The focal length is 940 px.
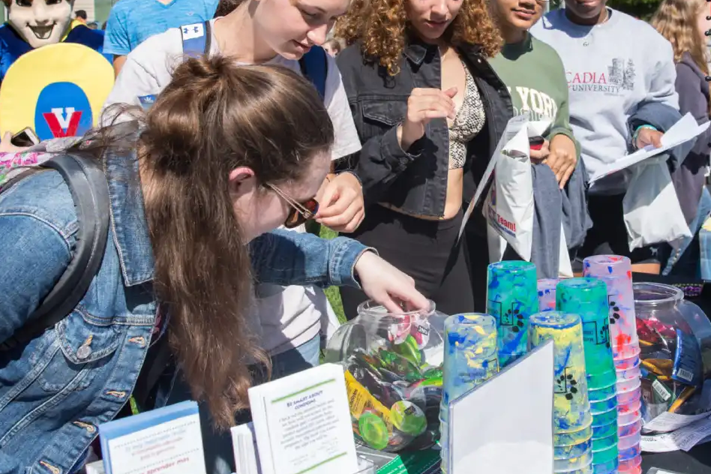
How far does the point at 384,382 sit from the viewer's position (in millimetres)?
1773

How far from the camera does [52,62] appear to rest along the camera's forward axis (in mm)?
2881

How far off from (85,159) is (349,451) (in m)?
0.63

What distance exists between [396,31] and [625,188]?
4.41 ft

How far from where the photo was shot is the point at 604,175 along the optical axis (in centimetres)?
335

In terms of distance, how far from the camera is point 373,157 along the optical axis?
2.73 m

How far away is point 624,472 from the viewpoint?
1.63 meters

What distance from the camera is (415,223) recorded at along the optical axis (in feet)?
9.43

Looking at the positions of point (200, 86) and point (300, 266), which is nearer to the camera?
point (200, 86)

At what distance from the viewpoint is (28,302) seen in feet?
4.65

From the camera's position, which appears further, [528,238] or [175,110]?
[528,238]

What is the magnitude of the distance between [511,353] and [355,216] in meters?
0.80

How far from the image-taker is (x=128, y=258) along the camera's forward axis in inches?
58.5

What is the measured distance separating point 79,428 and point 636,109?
2764 millimetres

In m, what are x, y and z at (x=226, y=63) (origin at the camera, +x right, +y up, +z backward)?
(-0.20, 0.28, -1.52)

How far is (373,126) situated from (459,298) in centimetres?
60

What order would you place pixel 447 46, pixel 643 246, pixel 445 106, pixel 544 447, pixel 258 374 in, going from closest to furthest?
1. pixel 544 447
2. pixel 258 374
3. pixel 445 106
4. pixel 447 46
5. pixel 643 246

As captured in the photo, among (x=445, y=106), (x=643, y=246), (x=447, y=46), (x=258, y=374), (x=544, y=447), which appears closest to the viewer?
(x=544, y=447)

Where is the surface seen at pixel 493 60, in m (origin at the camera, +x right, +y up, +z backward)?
(0.49, 0.63, -3.30)

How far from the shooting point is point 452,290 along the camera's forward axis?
9.65 ft

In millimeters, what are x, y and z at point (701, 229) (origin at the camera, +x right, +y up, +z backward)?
(1649, 30, -4362)

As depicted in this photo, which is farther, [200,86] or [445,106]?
[445,106]

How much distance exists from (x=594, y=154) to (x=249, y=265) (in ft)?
7.96
